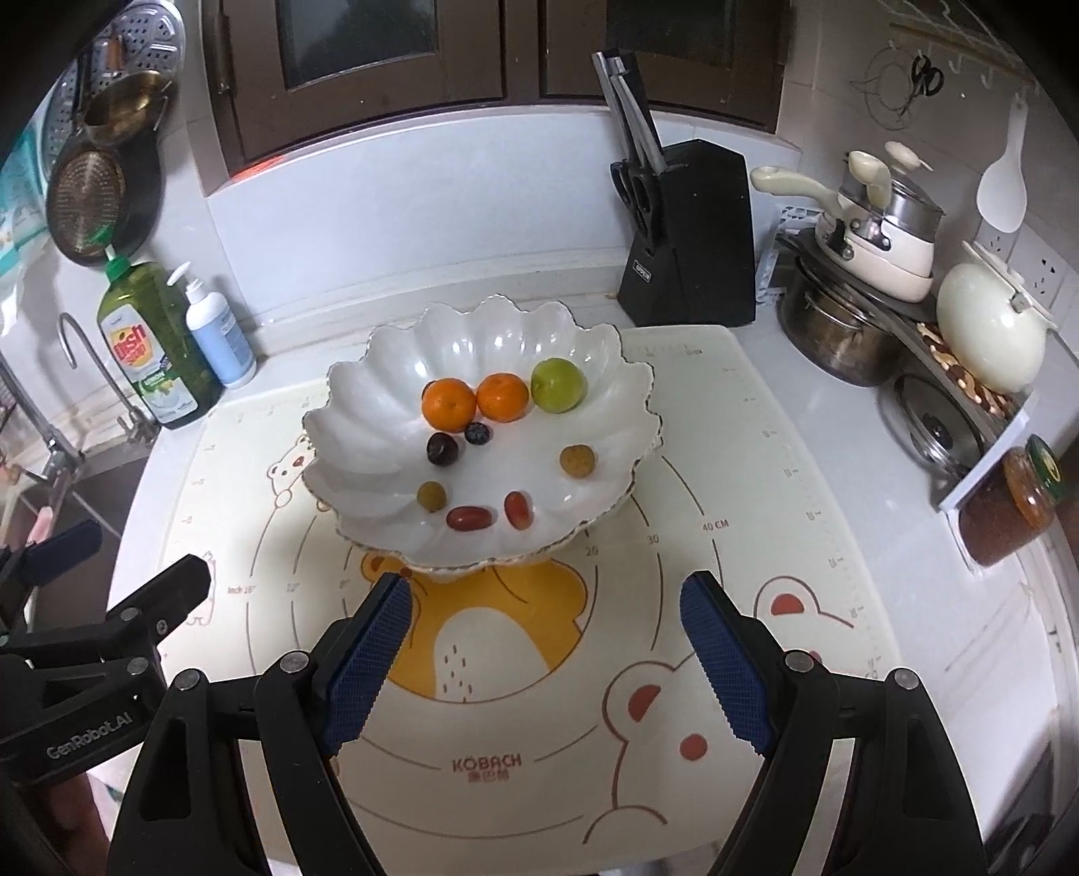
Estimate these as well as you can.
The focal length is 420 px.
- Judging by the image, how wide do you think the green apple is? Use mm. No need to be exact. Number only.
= 49
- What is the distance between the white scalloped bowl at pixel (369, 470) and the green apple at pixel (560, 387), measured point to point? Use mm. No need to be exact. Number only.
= 178
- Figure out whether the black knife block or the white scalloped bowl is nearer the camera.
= white scalloped bowl
